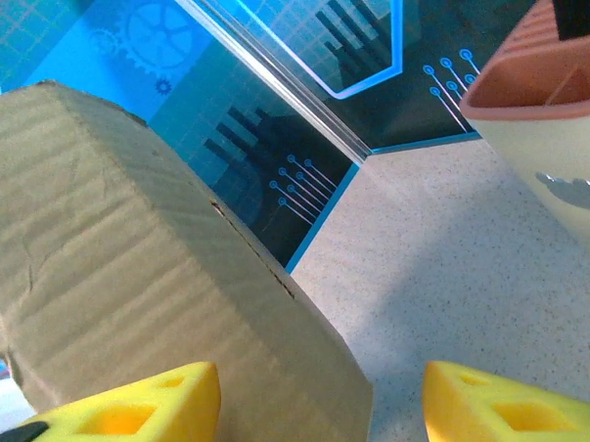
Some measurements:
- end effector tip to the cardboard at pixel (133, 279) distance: 2.5 in
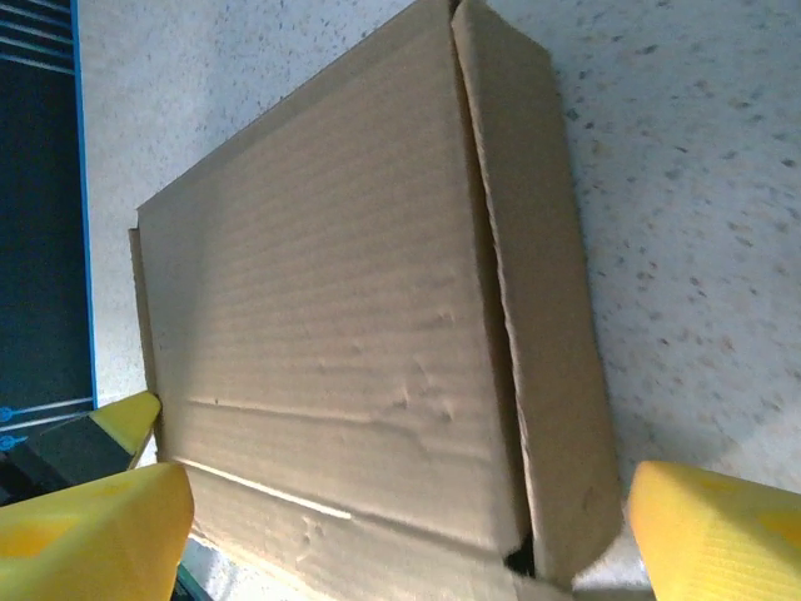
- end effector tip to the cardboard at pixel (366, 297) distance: 3.0 in
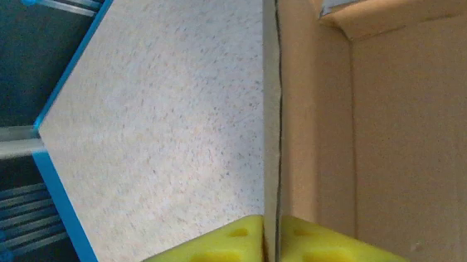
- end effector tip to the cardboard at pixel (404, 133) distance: 8.6 in
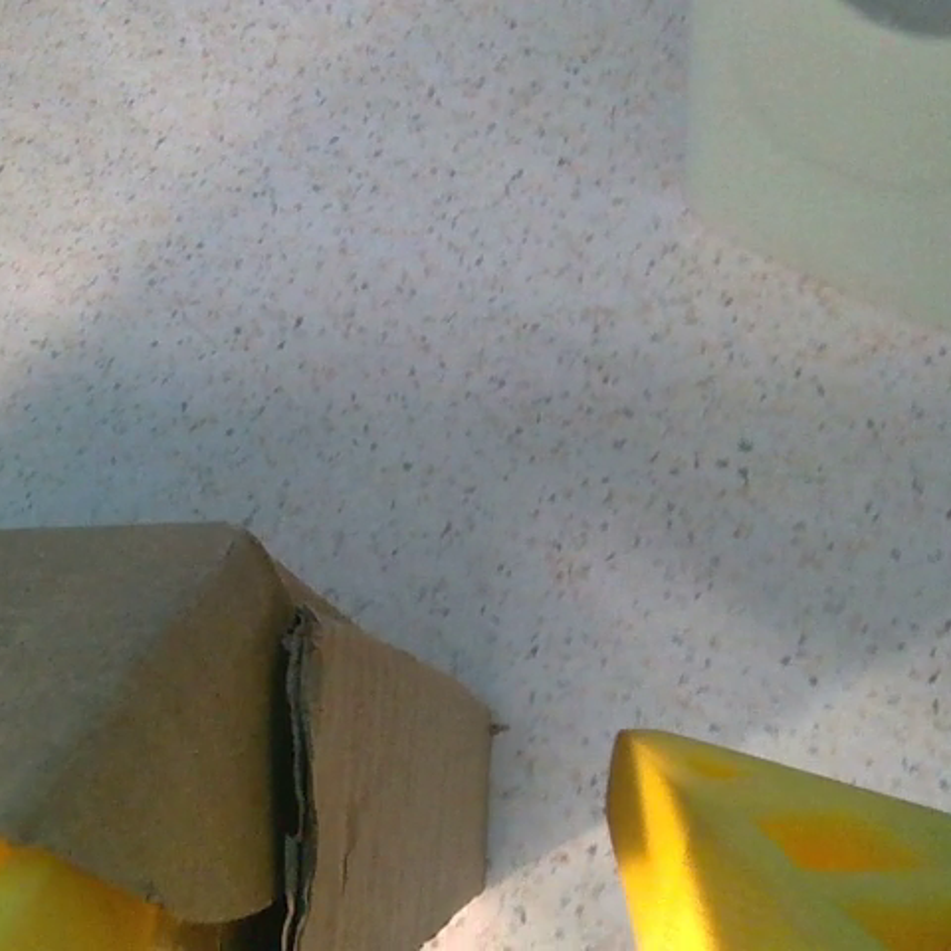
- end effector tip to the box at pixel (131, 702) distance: 1.3 in
